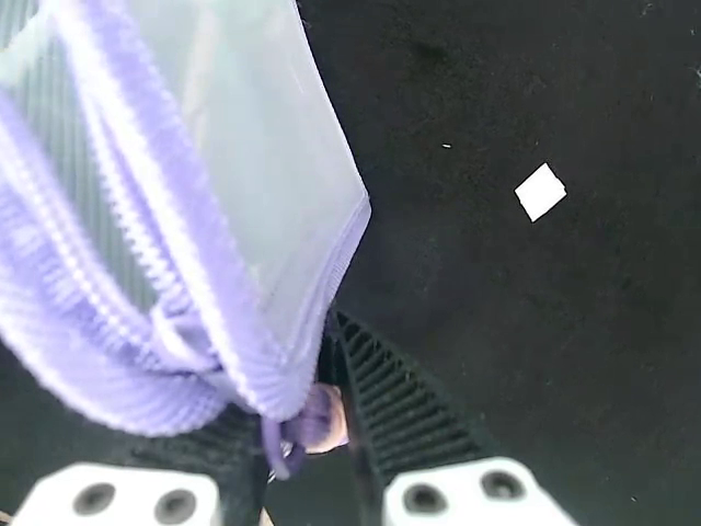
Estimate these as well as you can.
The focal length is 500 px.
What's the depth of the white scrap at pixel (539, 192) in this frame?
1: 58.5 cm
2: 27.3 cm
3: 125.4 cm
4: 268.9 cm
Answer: 2: 27.3 cm
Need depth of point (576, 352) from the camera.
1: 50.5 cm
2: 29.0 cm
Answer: 2: 29.0 cm
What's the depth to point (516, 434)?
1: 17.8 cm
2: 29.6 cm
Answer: 2: 29.6 cm
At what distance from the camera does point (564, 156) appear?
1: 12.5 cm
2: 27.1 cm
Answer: 2: 27.1 cm
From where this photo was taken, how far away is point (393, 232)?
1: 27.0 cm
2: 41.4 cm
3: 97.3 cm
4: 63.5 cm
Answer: 1: 27.0 cm
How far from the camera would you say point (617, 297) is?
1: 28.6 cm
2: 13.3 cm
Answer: 1: 28.6 cm
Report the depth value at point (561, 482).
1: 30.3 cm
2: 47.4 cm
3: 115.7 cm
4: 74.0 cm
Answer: 1: 30.3 cm
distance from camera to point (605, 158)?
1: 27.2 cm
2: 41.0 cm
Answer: 1: 27.2 cm
